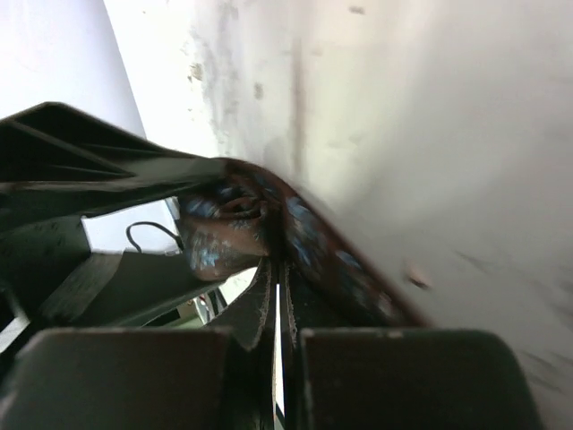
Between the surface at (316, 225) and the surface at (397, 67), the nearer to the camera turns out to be the surface at (397, 67).
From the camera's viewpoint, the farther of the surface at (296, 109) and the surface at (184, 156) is the surface at (184, 156).
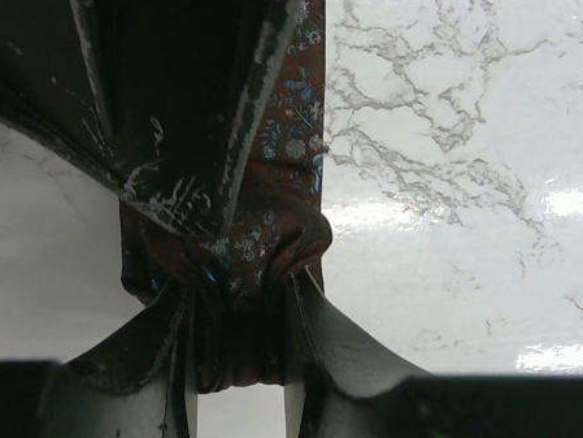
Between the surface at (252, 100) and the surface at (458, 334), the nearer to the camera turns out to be the surface at (252, 100).
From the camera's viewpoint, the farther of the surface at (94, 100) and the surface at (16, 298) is the surface at (16, 298).
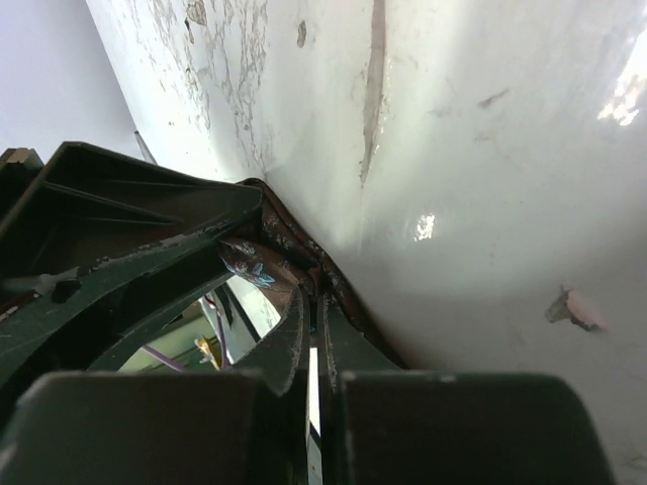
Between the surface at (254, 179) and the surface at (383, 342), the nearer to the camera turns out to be the surface at (383, 342).
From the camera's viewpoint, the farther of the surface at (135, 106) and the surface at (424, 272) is the surface at (135, 106).
